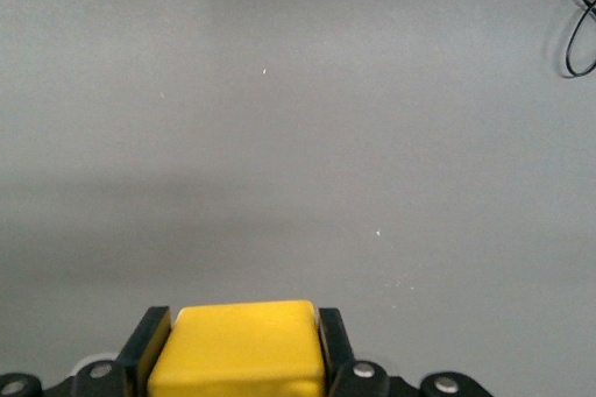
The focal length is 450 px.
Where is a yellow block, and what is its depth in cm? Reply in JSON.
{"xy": [235, 385], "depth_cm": 11.8}
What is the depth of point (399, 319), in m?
0.575
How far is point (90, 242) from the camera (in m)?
0.571
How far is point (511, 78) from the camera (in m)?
0.497
